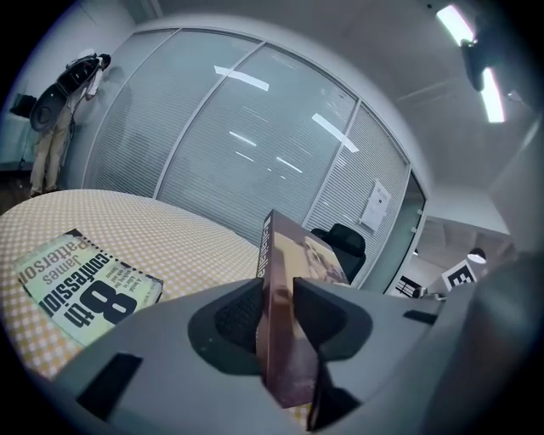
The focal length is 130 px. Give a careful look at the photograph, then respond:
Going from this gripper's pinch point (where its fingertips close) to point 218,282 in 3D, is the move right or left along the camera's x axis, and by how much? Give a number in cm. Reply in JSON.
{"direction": "left", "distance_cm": 16.1}

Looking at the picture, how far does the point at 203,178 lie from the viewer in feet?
2.570

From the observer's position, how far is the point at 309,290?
80 millimetres

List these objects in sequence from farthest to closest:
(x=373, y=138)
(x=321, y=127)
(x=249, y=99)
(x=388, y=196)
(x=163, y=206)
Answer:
(x=388, y=196), (x=373, y=138), (x=321, y=127), (x=249, y=99), (x=163, y=206)

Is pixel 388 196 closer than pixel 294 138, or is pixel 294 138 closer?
pixel 294 138

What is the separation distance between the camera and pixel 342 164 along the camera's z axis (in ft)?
3.151

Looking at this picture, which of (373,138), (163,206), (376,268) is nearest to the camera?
(163,206)

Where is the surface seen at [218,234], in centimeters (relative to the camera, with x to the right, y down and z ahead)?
(-28.4, 9.3, 61.4)

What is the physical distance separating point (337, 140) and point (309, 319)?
121.8 centimetres

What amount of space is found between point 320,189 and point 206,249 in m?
0.872

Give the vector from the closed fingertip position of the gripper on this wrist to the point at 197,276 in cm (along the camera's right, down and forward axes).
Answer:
(-20.9, 10.5, 18.0)

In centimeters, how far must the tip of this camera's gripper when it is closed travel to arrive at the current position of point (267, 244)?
4.0

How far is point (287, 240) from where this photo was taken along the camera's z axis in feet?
0.506

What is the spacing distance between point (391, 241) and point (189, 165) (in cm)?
243.9

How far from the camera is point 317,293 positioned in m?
0.073

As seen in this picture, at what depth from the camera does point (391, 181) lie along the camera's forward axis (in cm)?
112.3

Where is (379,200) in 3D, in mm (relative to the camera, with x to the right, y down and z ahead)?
(1085, -170, 1102)

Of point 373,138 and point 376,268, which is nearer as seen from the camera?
point 373,138

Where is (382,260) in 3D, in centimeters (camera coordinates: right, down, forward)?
(154.4, 62.6, 145.1)

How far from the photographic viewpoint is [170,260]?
0.281 m

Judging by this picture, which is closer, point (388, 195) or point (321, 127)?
point (321, 127)

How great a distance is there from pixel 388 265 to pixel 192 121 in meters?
2.845

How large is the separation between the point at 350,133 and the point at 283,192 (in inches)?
32.91

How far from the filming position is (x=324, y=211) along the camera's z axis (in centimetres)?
100.1

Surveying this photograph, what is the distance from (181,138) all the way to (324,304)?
109.3 cm

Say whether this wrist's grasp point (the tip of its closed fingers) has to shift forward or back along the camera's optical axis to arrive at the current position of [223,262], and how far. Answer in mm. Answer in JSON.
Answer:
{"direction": "forward", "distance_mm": 309}

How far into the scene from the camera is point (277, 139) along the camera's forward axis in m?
0.833
